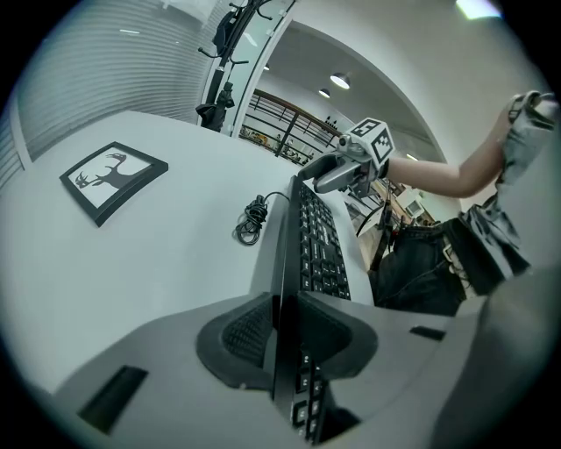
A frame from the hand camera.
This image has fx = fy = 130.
Q: For the spot at (177, 192) and the spot at (178, 261), which is farther from the camera? Tell me briefly.
A: The spot at (177, 192) lies farther out.
Q: For the spot at (248, 240) and the spot at (287, 219), which is farther from the camera? Tell me briefly.
A: The spot at (248, 240) lies farther out.
Q: For the spot at (162, 267) and the spot at (248, 249), which is farther from the camera? Tell me briefly.
A: The spot at (248, 249) lies farther out.
Q: Give me the depth of the spot at (323, 274). Tell me briefly.
A: Somewhere near 14.2 cm.
Q: What's the spatial distance between the spot at (323, 274) and the spot at (248, 249)? Tell me briefly.
A: Roughly 10.3 cm.
